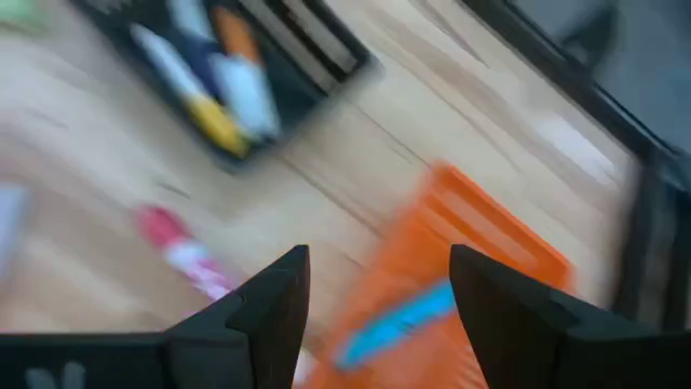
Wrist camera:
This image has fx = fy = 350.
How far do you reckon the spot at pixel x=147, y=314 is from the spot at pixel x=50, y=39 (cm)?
The distance is about 17.1 cm.
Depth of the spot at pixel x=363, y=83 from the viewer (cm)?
27.1 cm, roughly.
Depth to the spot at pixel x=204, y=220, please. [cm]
Close to 20.7 cm.
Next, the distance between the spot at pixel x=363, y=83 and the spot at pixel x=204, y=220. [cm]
approx 15.4 cm
